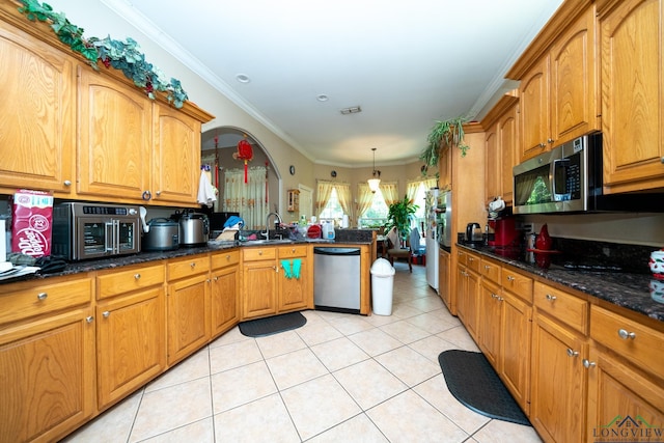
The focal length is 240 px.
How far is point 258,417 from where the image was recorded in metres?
1.37

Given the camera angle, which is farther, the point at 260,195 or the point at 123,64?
the point at 260,195

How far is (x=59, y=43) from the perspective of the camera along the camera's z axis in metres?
1.33

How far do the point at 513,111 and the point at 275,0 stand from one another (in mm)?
2155

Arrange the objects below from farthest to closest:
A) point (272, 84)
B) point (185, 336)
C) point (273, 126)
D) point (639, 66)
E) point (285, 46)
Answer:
1. point (273, 126)
2. point (272, 84)
3. point (285, 46)
4. point (185, 336)
5. point (639, 66)

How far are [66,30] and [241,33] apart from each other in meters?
1.24

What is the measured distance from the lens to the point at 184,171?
215cm

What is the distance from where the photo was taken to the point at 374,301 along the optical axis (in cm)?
289

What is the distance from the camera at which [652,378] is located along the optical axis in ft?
2.32

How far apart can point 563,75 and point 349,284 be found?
2448 mm

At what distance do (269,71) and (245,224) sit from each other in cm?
299

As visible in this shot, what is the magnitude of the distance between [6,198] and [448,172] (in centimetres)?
369

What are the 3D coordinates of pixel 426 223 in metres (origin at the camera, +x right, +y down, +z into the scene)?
(1.71, 0.04, 4.28)

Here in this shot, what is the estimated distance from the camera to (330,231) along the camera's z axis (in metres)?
3.07

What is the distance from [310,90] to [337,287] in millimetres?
2548

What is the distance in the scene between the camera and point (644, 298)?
0.79 meters

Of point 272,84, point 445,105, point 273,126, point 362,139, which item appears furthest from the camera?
point 362,139

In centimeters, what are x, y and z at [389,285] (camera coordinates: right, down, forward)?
(68, 76, 280)

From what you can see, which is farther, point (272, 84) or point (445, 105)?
point (445, 105)

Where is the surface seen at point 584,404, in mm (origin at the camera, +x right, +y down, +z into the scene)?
(971, 702, 913)

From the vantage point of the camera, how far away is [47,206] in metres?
1.29

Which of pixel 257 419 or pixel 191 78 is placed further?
pixel 191 78

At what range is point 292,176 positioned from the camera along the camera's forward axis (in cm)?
507
